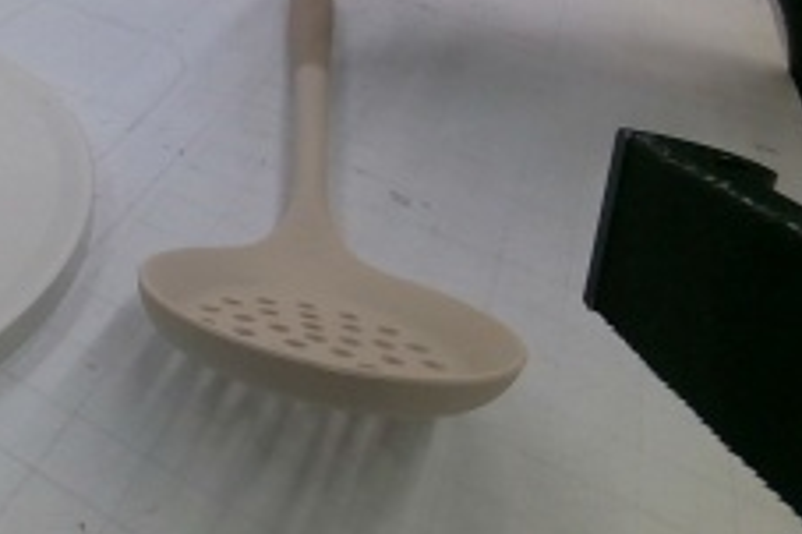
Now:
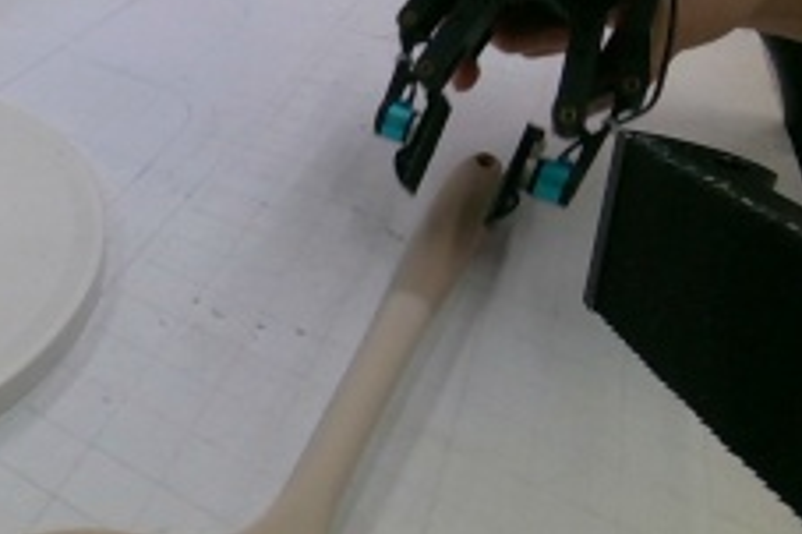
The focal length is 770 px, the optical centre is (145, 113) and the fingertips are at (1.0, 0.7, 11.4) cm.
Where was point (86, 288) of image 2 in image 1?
[71, 248]
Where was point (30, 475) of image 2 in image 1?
[7, 446]
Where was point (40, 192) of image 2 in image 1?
[24, 144]
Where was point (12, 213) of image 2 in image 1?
out of view
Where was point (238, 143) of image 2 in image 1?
[234, 98]
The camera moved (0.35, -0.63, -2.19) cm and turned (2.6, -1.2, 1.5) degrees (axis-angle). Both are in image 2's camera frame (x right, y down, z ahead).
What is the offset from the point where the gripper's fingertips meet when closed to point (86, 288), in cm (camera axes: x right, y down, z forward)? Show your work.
In image 1: (71, 248)
Lens distortion: small
Without the rotation = (71, 248) rotated by (-2.6, 1.2, -1.5) degrees = (91, 286)
Disparity in x = 91 − 86 = 5 px, too small to triangulate
Depth ≈ 27.4 cm
Right of the camera = (x − centre x) × depth / focal length = (86 − 145) × 27.4 / 770 = -2.1 cm
Down from the camera = (y − centre y) × depth / focal length = (288 − 113) × 27.4 / 770 = 6.2 cm
From the fingertips = (right, down, depth) − fingertips = (-2.1, 6.2, 27.4) − (1.0, 0.7, 11.4) = (-3.1, 5.5, 16.0) cm
Between the fingers? no
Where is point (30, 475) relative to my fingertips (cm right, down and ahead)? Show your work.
In image 1: (7, 446)
Lens distortion: small, but the shift is too small to rely on once the turn is undone
Depth ≈ 22.2 cm
Right of the camera = (x − centre x) × depth / focal length = (30 − 145) × 22.2 / 770 = -3.3 cm
Down from the camera = (y − centre y) × depth / focal length = (475 − 113) × 22.2 / 770 = 10.4 cm
From the fingertips = (right, down, depth) − fingertips = (-3.3, 10.4, 22.2) − (1.0, 0.7, 11.4) = (-4.3, 9.7, 10.8) cm
Between the fingers? no
